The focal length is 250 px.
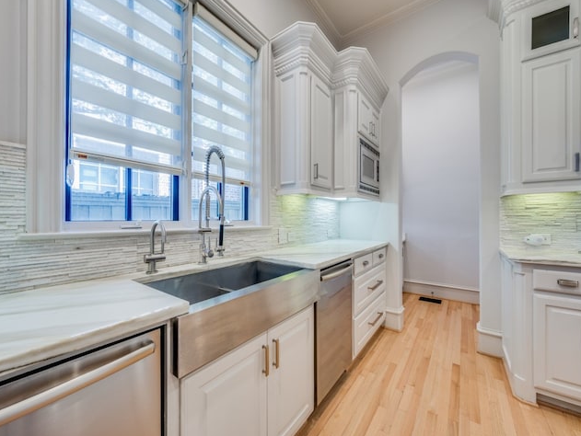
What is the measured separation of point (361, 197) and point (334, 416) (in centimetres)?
169

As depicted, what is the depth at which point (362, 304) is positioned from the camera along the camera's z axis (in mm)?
2038

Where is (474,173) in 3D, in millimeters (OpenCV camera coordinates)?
(2589, -628, 3458)

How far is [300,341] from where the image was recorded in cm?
130

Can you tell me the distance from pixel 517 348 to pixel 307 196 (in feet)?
6.25

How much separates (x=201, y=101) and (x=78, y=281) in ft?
4.00

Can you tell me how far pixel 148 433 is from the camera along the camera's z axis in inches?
27.6

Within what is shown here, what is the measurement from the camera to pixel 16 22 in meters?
0.92

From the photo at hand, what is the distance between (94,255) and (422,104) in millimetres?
4457

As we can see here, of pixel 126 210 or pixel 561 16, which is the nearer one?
pixel 126 210

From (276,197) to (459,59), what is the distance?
2346 millimetres

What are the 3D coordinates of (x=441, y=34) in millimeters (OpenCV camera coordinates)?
(1505, -1829, 2451)

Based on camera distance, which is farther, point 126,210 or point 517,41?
point 517,41

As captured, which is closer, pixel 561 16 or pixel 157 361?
pixel 157 361

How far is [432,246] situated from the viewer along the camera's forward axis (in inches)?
148

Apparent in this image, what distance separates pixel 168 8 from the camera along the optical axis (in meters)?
1.47

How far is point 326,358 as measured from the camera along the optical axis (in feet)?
4.97

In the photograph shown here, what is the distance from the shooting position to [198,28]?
64.5 inches

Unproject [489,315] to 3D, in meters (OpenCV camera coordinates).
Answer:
(1.76, 0.86, 2.18)

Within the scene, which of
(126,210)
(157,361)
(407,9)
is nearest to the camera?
(157,361)

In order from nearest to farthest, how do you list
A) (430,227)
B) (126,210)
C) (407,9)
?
(126,210), (407,9), (430,227)

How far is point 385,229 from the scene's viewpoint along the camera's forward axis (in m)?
2.71

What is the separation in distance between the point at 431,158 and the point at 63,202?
4.24m
